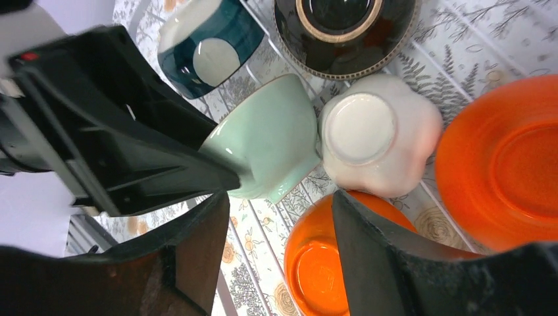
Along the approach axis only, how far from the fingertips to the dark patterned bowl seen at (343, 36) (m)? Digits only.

0.09

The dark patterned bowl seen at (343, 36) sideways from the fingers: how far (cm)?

4 right

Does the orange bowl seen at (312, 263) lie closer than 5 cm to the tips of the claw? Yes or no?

no

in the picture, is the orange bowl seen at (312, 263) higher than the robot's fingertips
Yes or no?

no

